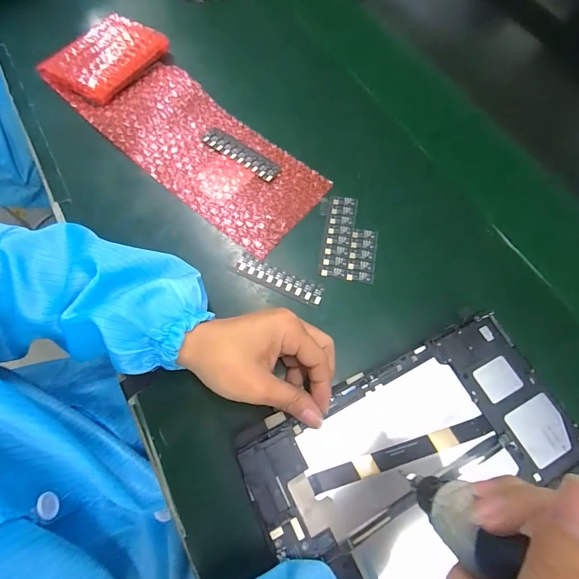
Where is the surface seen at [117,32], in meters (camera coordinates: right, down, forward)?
(-0.212, -0.317, 0.414)

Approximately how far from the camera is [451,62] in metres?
0.939

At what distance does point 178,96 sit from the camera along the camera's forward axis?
1.286 ft

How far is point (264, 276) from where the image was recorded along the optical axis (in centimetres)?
32.7

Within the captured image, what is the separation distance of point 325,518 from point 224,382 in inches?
4.66

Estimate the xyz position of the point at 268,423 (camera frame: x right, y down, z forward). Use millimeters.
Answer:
(-16, 104, 262)

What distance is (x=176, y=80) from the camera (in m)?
0.396

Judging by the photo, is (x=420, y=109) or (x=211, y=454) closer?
(x=211, y=454)

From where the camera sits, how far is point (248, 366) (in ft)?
0.762

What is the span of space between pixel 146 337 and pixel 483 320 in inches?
10.61

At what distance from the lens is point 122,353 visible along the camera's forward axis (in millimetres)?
222

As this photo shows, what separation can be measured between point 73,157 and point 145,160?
81 mm

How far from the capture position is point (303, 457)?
24.9cm

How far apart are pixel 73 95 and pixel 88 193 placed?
14.6 centimetres

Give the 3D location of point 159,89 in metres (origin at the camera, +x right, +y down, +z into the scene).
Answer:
(-0.152, -0.232, 0.392)

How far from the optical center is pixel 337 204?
0.357 meters

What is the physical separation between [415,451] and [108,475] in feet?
0.846

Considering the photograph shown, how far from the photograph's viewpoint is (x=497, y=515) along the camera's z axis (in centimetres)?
13.2

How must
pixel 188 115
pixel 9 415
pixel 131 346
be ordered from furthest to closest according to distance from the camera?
1. pixel 188 115
2. pixel 9 415
3. pixel 131 346

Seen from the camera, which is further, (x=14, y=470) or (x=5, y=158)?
(x=5, y=158)

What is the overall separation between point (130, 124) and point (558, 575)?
46.9 centimetres

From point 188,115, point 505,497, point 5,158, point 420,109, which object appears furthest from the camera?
point 420,109

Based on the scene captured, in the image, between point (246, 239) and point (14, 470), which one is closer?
point (14, 470)
